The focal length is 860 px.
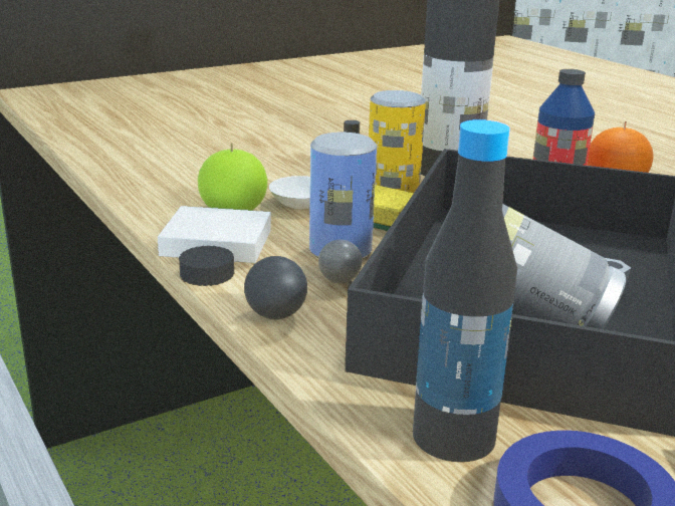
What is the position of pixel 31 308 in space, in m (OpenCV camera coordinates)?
(-0.594, 0.108, 1.665)

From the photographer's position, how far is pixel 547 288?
67.8cm

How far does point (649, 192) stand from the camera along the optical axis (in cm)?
94.0

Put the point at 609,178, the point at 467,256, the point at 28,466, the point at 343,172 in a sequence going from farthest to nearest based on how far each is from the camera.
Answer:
the point at 609,178 > the point at 343,172 > the point at 467,256 > the point at 28,466

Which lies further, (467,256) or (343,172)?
(343,172)

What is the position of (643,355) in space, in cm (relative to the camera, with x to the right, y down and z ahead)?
(21.7, 7.3, 61.3)

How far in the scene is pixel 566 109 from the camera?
101.2 cm

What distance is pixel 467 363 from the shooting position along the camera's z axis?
22.18 inches

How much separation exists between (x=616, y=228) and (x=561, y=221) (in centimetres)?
5.9

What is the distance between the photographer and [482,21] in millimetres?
1035

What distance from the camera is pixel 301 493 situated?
1.696 m

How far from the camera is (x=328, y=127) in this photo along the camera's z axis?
1.326 meters

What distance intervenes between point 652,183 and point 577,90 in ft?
0.499

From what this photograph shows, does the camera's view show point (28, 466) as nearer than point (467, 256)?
Yes

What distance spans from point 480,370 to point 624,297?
0.315m

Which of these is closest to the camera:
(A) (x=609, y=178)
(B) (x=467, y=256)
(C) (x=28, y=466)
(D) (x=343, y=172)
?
(C) (x=28, y=466)

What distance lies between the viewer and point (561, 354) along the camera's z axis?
63.2 cm

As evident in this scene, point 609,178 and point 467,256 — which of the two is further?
point 609,178

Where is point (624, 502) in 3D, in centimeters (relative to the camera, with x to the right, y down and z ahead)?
(18.7, 16.3, 56.4)

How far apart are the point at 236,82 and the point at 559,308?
40.26 inches

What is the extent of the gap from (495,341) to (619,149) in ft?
1.935

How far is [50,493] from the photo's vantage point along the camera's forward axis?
0.313m

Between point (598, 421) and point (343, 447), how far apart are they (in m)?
0.194
